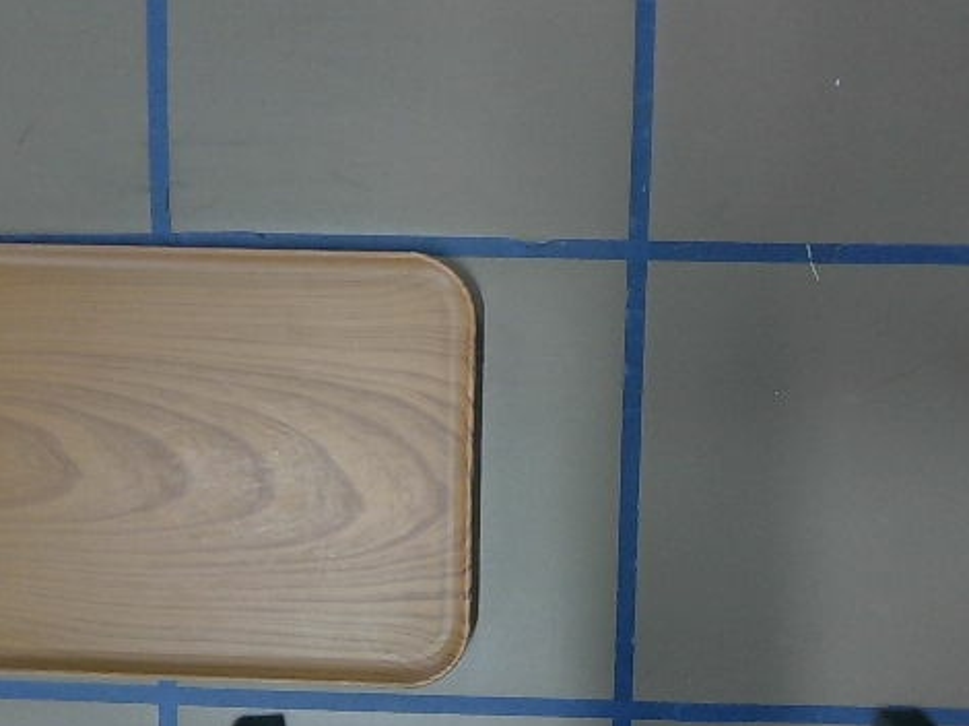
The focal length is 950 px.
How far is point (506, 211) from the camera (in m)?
0.485
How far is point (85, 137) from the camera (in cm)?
48.7
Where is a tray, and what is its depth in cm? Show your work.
Position in the image: (165, 460)
Edges: (167, 672), (176, 250)
Size in the image = √((176 − 167)² + (672 − 250)²) = 422 px
Physical size ≈ 22.5 cm
Distance from the camera = focal length × physical size / size in the image = 950 × 22.5 / 422 = 50.7 cm
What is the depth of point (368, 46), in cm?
47.9
